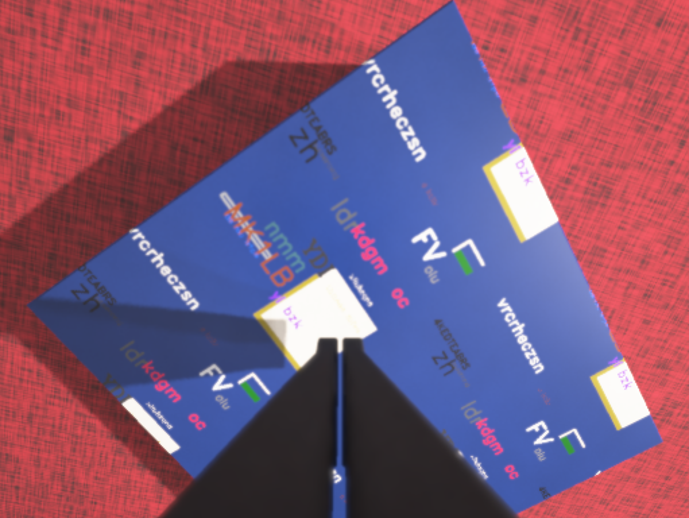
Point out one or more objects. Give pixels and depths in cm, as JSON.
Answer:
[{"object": "box", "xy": [382, 258], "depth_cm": 11.0}]

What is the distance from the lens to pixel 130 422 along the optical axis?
0.183 meters

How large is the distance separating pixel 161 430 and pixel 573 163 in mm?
214

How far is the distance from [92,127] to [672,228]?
0.929ft

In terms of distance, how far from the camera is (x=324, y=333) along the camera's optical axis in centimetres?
11.5

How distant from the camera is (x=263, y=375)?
118 mm

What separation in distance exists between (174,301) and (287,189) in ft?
0.179

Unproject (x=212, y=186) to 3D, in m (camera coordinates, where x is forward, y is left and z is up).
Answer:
(0.103, 0.042, 0.022)

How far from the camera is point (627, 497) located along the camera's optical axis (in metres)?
0.205

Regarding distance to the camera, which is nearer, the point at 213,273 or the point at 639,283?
the point at 213,273

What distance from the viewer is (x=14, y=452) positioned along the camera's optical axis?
0.186 m

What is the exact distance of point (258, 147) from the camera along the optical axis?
0.332 feet

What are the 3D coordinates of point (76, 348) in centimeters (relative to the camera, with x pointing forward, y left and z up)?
(11.4, 9.5, -3.2)

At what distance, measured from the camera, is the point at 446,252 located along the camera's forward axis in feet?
0.361

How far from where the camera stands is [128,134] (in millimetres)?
151

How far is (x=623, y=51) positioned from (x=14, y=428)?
1.197 feet
